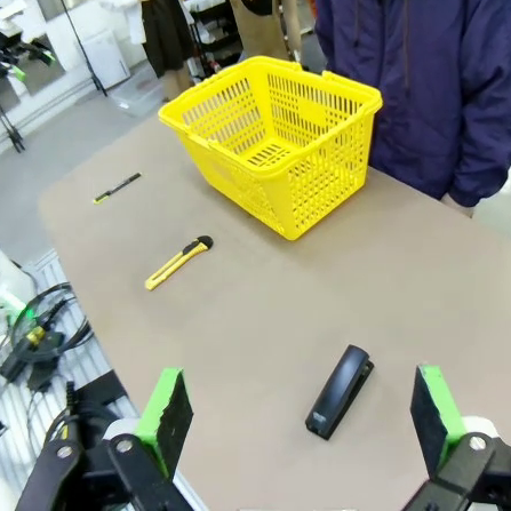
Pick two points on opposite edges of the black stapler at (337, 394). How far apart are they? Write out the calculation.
Real span ~ 11.5 cm
Edge pixels: (314, 432), (364, 351)
Span in pixels = sqrt((364 - 314)**2 + (432 - 351)**2) = 95 px
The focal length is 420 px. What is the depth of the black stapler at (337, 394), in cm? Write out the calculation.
Distance = focal length * real span / span in pixels = 420 * 11.5 / 95 = 50.8 cm
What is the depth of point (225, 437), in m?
0.503
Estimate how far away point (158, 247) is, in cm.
76.5
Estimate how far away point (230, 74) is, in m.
0.787
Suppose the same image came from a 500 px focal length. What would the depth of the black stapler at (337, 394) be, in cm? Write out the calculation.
Distance = focal length * real span / span in pixels = 500 * 11.5 / 95 = 60.5 cm
